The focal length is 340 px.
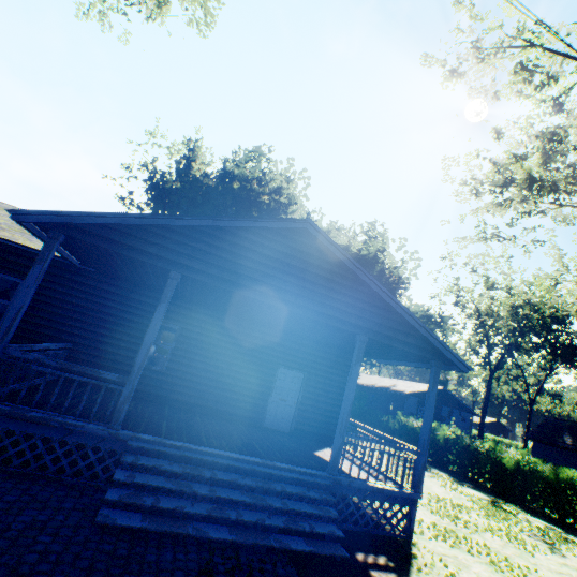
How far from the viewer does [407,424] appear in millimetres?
27443

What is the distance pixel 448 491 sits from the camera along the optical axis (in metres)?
15.8

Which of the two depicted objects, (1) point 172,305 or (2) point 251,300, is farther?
(1) point 172,305

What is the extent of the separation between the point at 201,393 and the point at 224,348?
5.64ft

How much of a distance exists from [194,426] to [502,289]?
43.8 metres

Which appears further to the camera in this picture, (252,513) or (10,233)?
(10,233)

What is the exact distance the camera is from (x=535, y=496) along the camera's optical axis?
1700 cm

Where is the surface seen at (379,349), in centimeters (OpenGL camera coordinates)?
(285, -188, -1071)

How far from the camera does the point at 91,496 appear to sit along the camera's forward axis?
6688mm

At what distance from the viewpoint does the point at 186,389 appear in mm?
12370

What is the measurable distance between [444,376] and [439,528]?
67525 mm

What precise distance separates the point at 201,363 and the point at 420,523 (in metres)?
8.50

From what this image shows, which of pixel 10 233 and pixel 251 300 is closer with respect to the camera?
pixel 251 300

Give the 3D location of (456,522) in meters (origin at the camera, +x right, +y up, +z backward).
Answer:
(5.39, -7.47, -11.13)

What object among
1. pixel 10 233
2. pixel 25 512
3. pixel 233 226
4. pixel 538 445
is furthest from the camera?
pixel 538 445

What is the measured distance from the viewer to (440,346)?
922 centimetres

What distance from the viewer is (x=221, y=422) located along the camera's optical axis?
38.2 ft

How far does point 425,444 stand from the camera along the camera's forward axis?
9246 mm

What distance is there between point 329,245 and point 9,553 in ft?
24.7

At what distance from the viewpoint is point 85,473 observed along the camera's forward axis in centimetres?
705

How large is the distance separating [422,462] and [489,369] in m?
44.1

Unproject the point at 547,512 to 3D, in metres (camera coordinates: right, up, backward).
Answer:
(12.52, -10.75, -16.53)

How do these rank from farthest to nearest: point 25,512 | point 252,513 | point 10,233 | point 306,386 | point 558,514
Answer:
point 558,514 > point 306,386 > point 10,233 > point 252,513 > point 25,512
